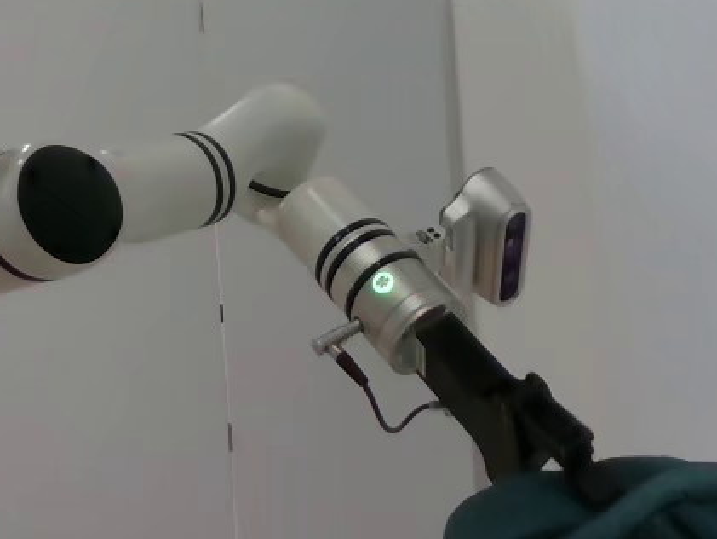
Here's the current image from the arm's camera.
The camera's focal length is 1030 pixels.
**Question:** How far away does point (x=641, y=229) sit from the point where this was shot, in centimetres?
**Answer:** ~103.7 cm

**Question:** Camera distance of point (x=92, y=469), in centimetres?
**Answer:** ~147.3 cm

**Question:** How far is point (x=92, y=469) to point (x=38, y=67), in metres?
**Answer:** ~0.585 m

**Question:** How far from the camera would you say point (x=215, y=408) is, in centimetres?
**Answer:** ~149.1 cm

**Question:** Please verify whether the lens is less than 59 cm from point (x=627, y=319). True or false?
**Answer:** False

